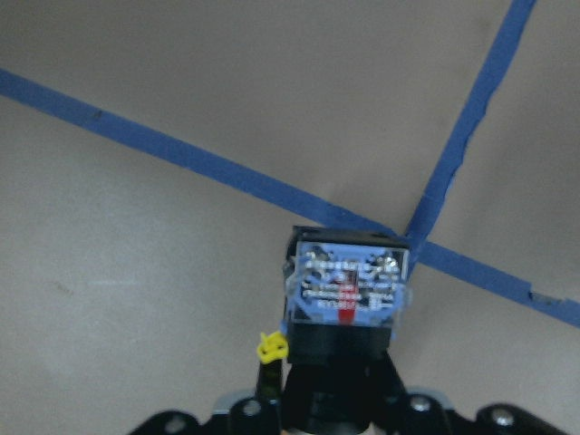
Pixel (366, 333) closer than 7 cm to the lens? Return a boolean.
false
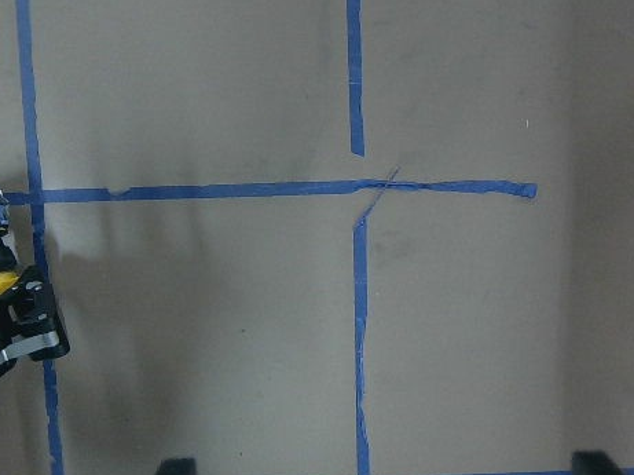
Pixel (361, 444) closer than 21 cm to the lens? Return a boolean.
false
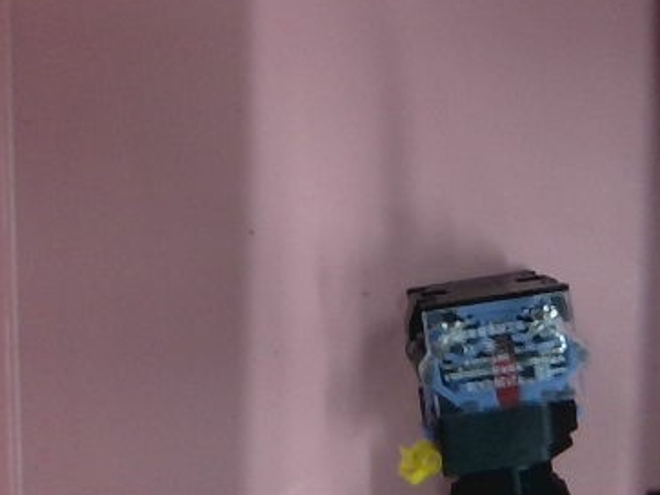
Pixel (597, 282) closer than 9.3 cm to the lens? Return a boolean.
false
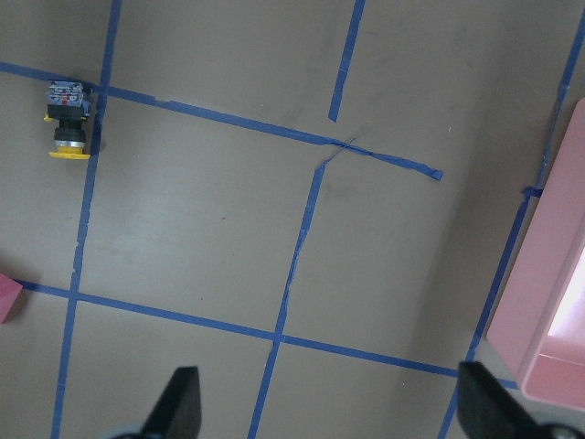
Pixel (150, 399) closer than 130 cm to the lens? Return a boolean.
true
